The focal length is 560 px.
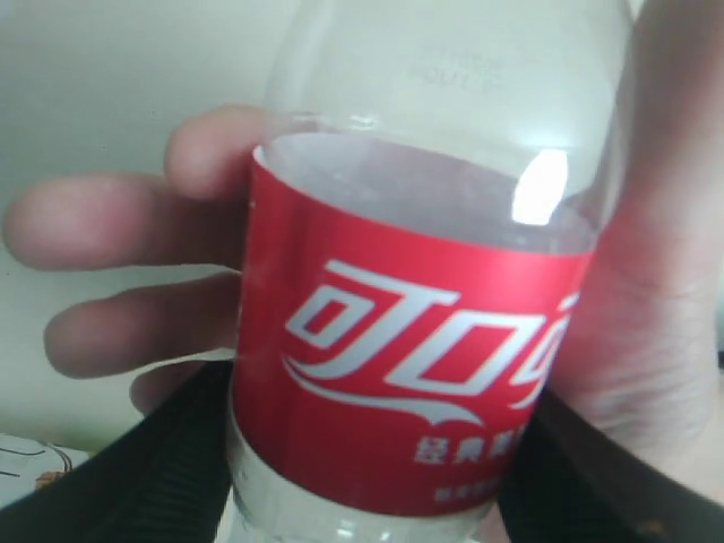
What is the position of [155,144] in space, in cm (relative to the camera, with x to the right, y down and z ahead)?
(-6.7, -3.4, 18.3)

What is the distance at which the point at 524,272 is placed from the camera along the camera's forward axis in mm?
77

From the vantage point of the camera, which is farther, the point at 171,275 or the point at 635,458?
the point at 171,275

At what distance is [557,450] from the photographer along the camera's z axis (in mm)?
84

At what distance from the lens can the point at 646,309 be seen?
0.097 m

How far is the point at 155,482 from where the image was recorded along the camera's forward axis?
2.95 inches

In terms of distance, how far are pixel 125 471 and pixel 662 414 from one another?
8.9 centimetres

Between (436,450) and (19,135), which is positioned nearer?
(436,450)

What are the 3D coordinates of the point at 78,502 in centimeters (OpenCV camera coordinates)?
(-3.4, 3.1, 6.8)

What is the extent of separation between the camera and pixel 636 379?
0.100 meters

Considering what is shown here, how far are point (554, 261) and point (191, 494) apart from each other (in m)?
0.067

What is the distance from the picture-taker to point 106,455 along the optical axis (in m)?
0.080

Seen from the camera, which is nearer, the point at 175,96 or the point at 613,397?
the point at 613,397

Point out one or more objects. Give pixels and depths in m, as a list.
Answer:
- red label (419, 375): 0.080 m

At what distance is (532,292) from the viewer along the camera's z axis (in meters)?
0.079

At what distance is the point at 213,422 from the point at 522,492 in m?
0.055

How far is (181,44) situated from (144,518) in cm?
15.0

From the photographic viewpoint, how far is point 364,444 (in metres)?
0.084
